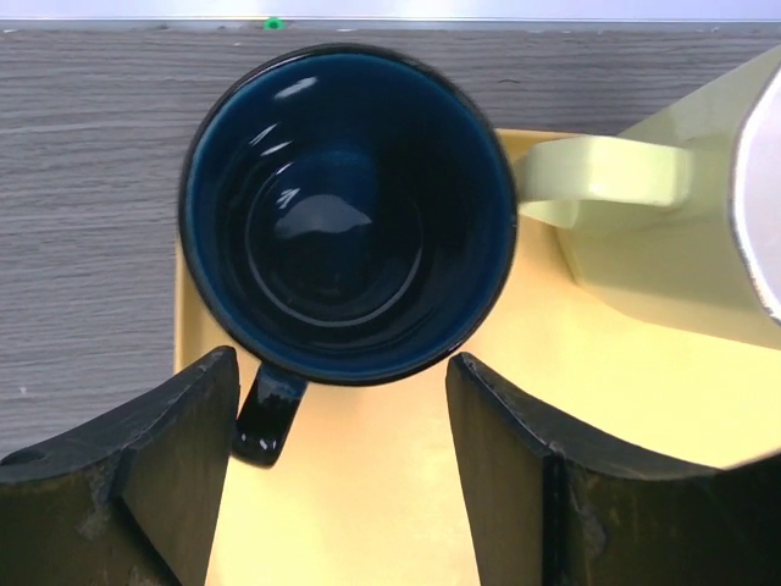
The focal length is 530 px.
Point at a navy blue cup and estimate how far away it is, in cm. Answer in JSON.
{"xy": [349, 194], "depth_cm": 14.5}
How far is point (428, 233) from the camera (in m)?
0.143
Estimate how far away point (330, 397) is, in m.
0.221
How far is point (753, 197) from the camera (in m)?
0.122
